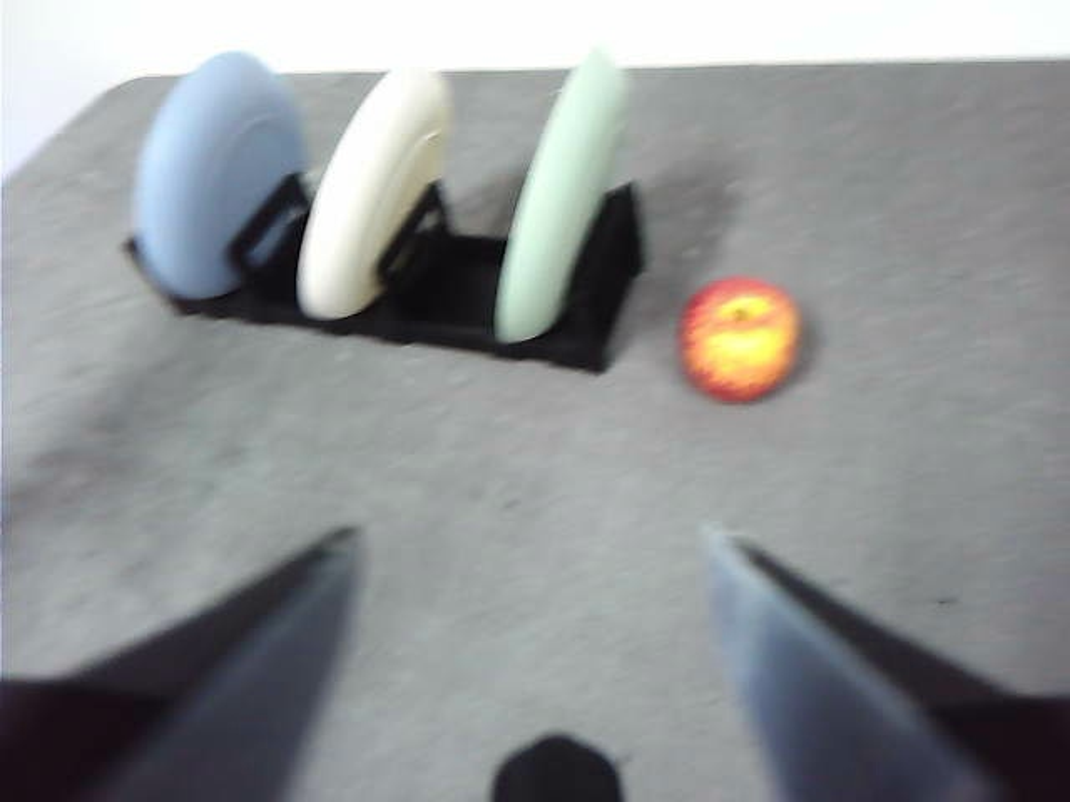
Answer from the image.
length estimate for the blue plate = 17.7 centimetres
